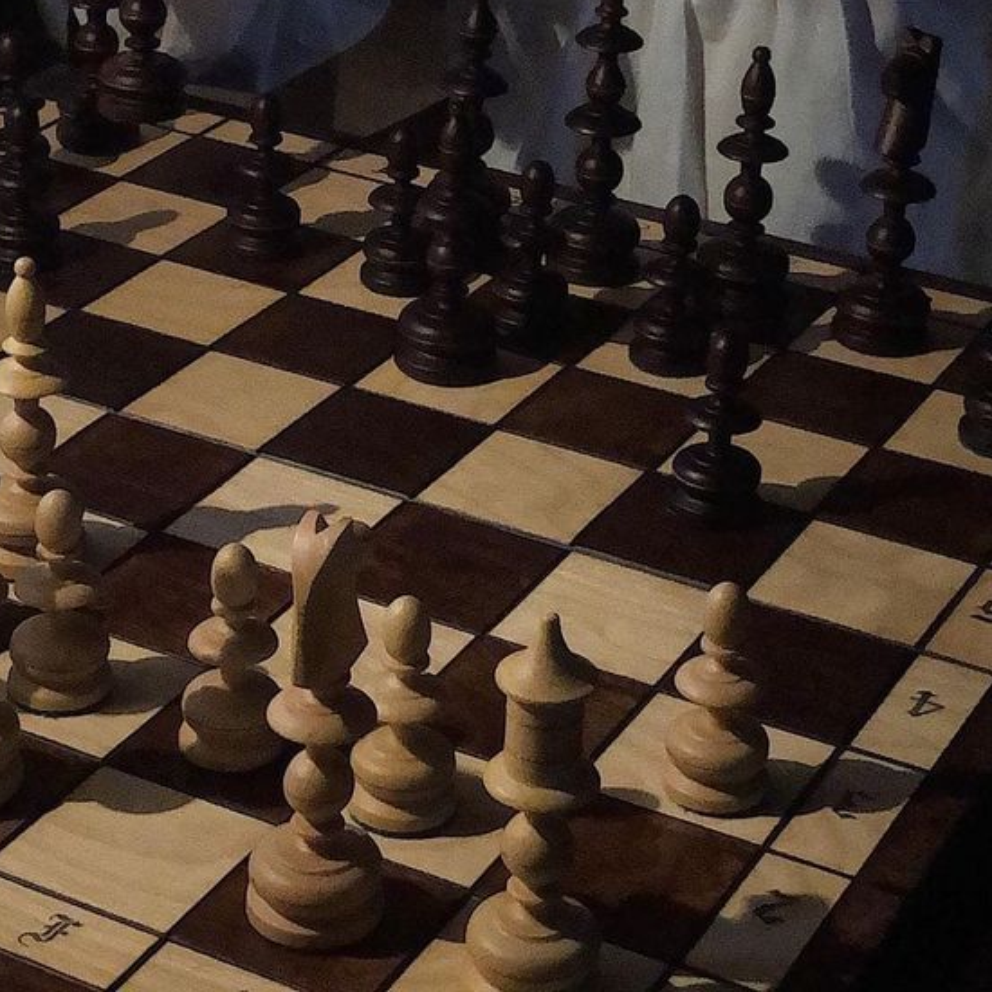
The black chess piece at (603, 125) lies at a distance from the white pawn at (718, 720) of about 32.9 centimeters.
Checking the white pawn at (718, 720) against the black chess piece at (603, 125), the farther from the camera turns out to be the black chess piece.
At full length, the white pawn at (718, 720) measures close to 5.8 centimeters.
